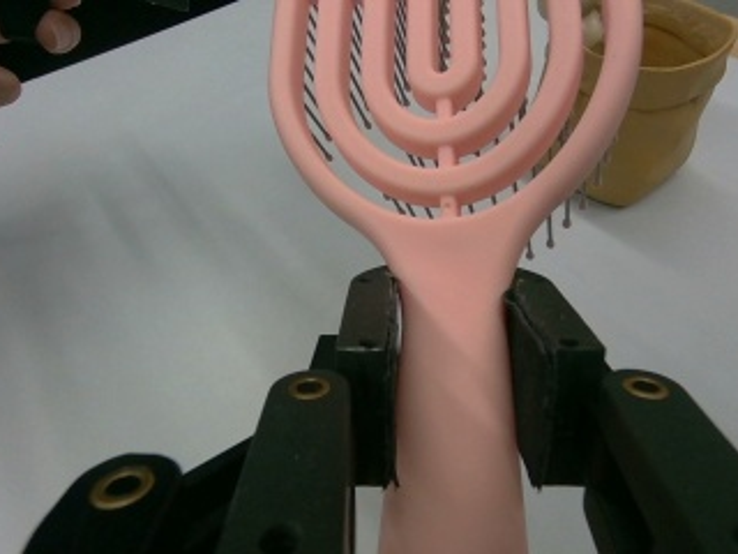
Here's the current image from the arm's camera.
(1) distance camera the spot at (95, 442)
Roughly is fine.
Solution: It's roughly 8 in from the lens.
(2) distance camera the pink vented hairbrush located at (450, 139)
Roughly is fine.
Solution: It's roughly 3 in from the lens.
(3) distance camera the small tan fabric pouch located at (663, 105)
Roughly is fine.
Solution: It's roughly 8 in from the lens.
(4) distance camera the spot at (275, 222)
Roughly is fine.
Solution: It's roughly 11 in from the lens.
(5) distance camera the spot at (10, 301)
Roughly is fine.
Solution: It's roughly 11 in from the lens.
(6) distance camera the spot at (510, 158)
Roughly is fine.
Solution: It's roughly 3 in from the lens.
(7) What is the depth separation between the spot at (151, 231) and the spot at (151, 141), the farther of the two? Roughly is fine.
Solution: My estimate is 2 in.
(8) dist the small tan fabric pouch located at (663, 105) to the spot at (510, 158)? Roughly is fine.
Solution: Looks like 7 in.
